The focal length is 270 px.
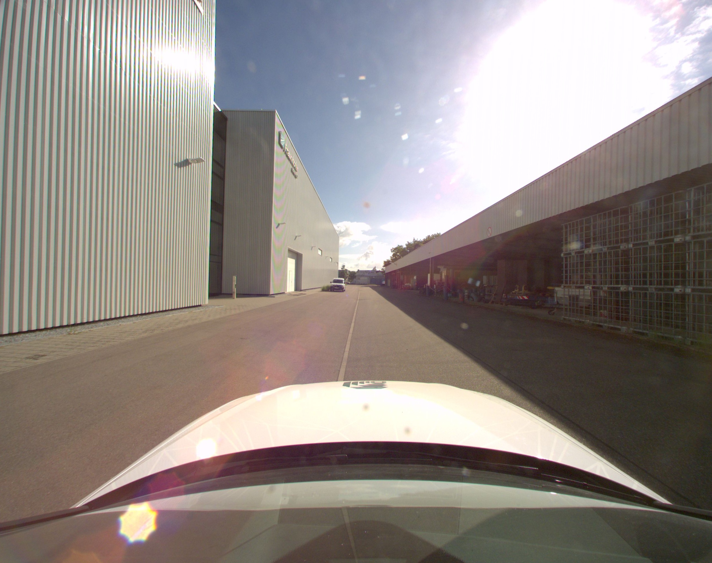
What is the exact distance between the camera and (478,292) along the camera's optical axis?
19465 millimetres

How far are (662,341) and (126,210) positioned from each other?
1464 cm

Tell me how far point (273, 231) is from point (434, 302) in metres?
13.4

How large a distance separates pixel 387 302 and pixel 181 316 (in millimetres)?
12757

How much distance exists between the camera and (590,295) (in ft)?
27.6

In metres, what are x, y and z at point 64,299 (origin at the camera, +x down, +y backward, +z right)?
(0.46, -6.38, -7.10)

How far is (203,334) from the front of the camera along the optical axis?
670cm

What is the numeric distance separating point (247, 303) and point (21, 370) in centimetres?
1085

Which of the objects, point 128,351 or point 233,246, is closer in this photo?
point 128,351

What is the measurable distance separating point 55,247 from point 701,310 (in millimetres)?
14387

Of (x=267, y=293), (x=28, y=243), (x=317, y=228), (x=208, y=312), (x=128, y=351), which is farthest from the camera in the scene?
(x=317, y=228)

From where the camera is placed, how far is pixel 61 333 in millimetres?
6010

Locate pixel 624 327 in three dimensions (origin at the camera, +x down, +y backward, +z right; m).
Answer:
(1.29, -7.29, 7.22)

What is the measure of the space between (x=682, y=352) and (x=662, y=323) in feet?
9.00

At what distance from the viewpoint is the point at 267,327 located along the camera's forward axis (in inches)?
319

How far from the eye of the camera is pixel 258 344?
609 centimetres

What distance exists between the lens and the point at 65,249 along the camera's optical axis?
20.8ft

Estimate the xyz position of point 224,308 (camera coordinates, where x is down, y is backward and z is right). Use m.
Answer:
(1.28, -12.06, -6.17)

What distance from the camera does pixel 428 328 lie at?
851 centimetres

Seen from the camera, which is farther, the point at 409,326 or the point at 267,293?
the point at 267,293

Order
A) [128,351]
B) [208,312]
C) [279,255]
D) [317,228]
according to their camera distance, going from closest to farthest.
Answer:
[128,351] < [208,312] < [279,255] < [317,228]

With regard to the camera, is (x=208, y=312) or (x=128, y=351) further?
(x=208, y=312)

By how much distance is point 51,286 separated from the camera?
6.06 meters
